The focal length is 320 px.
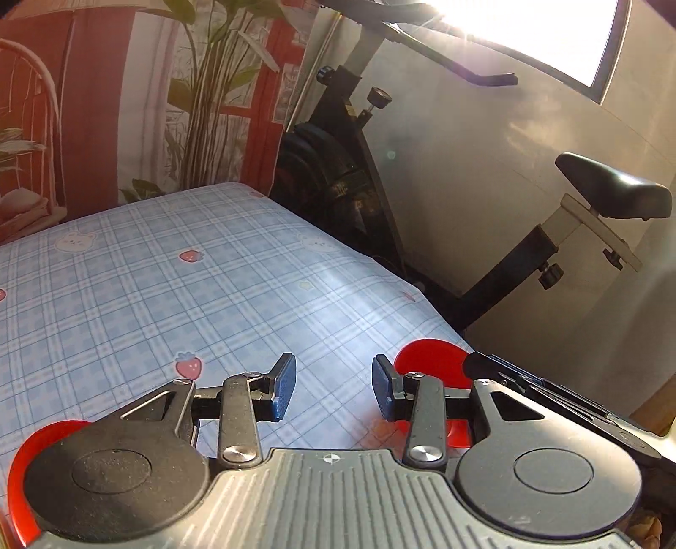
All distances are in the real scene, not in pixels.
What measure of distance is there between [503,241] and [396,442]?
60.6 cm

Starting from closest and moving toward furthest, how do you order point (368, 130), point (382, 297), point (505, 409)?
1. point (505, 409)
2. point (382, 297)
3. point (368, 130)

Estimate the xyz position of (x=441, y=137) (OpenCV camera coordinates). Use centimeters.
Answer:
(27.8, -37.3, 70.4)

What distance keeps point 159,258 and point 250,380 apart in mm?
263

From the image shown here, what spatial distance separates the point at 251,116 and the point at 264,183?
16.8 cm

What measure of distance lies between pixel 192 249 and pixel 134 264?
0.070 meters

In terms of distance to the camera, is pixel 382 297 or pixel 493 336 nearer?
pixel 382 297

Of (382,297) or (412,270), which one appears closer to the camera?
(382,297)

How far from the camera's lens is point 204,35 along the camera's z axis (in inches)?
13.75

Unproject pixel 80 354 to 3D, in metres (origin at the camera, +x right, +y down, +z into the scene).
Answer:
(-0.198, 0.055, 0.187)

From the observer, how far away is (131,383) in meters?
0.190

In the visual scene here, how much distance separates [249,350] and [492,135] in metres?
0.695

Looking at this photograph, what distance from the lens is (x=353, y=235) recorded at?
69.5 cm

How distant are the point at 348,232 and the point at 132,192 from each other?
460mm

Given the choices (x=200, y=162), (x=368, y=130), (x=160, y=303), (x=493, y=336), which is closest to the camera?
(x=160, y=303)

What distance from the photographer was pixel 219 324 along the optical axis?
260mm

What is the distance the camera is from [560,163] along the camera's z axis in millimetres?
399

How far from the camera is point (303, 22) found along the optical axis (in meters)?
0.447

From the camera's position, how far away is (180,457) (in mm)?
56

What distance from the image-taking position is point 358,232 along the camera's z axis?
2.249 ft

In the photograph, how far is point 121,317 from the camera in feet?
0.751

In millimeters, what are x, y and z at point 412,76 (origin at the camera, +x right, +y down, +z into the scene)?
(215, -556, 686)

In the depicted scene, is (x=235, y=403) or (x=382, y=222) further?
(x=382, y=222)
